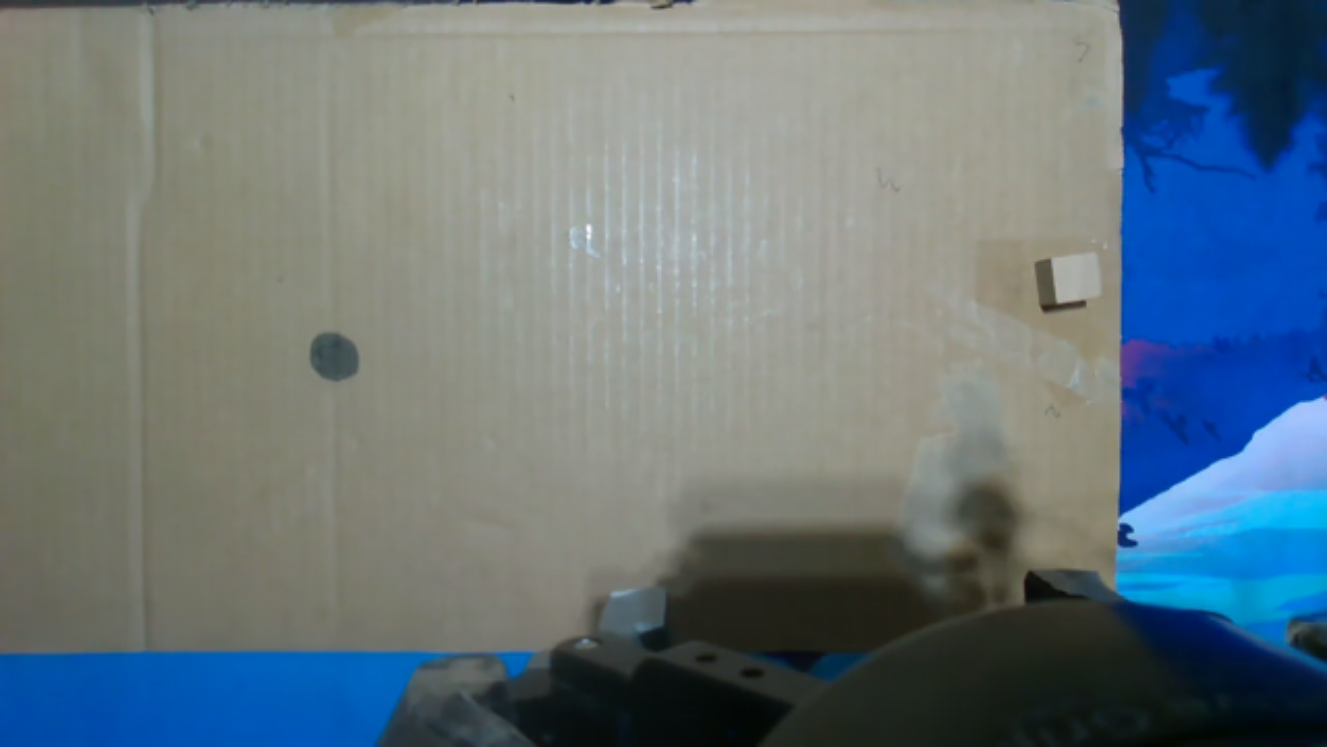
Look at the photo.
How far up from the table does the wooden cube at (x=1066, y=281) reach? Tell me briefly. I'd say 0.025 m.
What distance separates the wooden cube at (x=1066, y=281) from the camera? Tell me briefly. That's 0.397 m.
